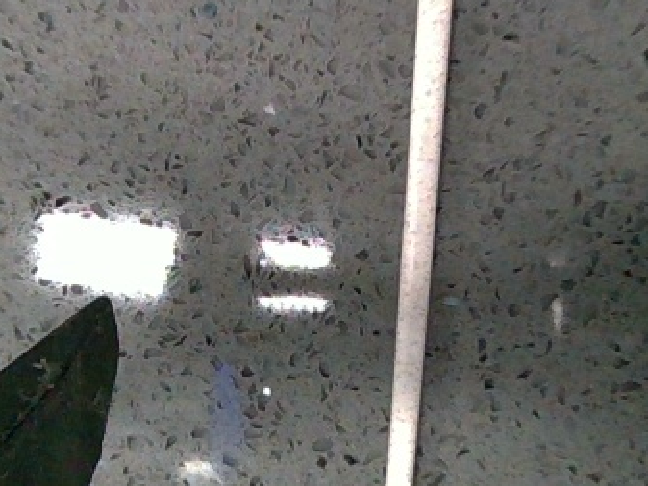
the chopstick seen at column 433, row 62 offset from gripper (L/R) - 0.6 centimeters right
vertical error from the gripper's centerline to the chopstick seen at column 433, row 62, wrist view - 1.5 centimeters up
